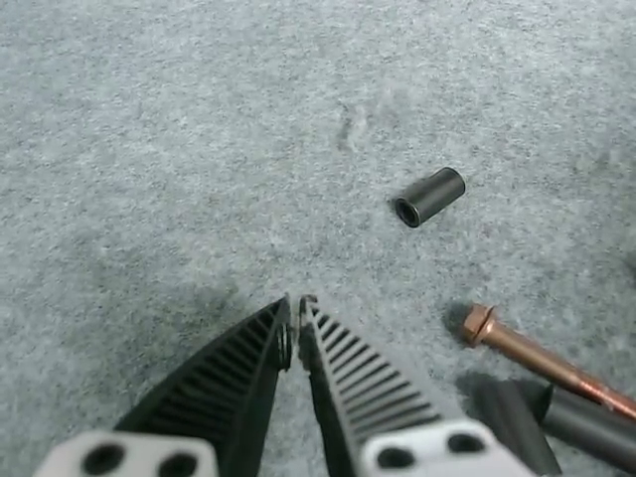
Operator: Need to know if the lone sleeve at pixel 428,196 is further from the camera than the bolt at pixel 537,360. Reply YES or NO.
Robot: YES
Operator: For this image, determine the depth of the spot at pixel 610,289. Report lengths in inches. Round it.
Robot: 8 inches
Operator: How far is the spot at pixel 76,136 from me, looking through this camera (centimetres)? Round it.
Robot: 31 centimetres
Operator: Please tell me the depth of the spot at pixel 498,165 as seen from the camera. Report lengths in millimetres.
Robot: 256 millimetres
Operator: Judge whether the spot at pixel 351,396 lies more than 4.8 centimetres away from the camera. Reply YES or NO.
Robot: YES
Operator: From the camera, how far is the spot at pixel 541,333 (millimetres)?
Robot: 195 millimetres
